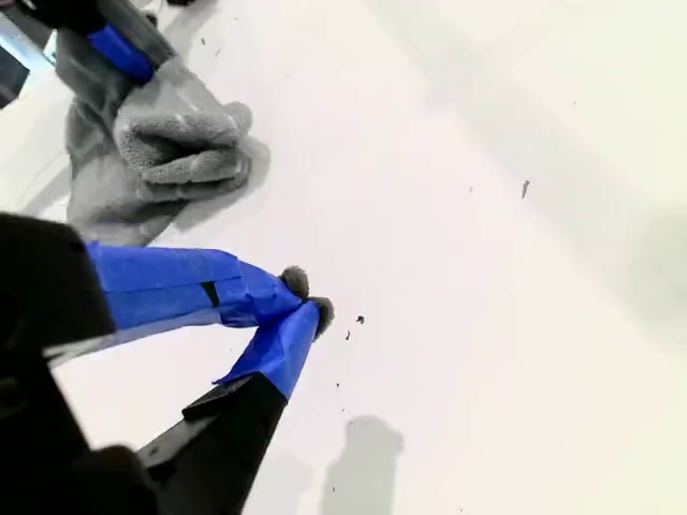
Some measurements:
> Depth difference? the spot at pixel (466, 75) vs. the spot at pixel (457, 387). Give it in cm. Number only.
7.0
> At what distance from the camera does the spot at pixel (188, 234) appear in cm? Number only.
27.5
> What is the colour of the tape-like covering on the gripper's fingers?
The covering on the gripper's fingers is blue.
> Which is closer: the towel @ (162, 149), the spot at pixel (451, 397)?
spot at pixel (451, 397)
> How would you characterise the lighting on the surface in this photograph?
Very bright and somewhat overexposed.
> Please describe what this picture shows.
A black gripper with blue-covered fingers is positioned above a white surface scattered with small dark specks, while a grey towel lies near another dark, blue-marked device at the upper left.
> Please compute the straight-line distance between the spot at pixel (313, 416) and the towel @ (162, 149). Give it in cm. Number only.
16.6
